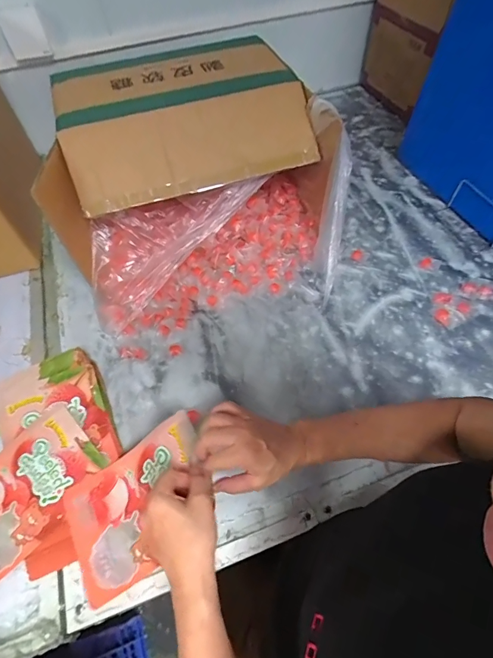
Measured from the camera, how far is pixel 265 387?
2.158 feet

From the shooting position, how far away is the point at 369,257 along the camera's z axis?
0.79m

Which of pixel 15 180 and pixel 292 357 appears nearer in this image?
pixel 292 357

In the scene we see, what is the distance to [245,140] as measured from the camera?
67.9cm

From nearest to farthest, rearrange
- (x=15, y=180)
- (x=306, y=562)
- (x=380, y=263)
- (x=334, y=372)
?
(x=306, y=562), (x=334, y=372), (x=380, y=263), (x=15, y=180)

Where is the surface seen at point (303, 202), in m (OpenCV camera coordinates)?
(0.127, -0.278, 0.804)

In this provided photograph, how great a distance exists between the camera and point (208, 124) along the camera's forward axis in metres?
0.65

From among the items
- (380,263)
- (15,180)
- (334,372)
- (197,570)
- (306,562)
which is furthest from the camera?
(15,180)

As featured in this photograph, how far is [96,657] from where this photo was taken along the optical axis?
0.75 meters

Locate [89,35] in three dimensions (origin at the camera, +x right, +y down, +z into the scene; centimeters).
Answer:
(-44.4, -82.7, 102.8)

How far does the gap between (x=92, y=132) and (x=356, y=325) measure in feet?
1.88

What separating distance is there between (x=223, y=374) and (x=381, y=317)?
1.075ft

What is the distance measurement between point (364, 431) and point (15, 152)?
3.459 feet

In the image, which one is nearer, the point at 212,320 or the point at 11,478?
the point at 11,478

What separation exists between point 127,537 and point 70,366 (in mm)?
287

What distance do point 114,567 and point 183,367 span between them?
12.49 inches

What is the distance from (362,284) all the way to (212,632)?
62.8cm

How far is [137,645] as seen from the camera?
0.94 m

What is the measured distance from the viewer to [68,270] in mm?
827

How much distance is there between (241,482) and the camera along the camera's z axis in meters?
0.45

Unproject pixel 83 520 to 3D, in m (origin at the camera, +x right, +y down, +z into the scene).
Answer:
(-0.226, 0.264, 0.505)

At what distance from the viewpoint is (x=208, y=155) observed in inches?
26.35

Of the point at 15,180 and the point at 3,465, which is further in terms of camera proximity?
the point at 15,180
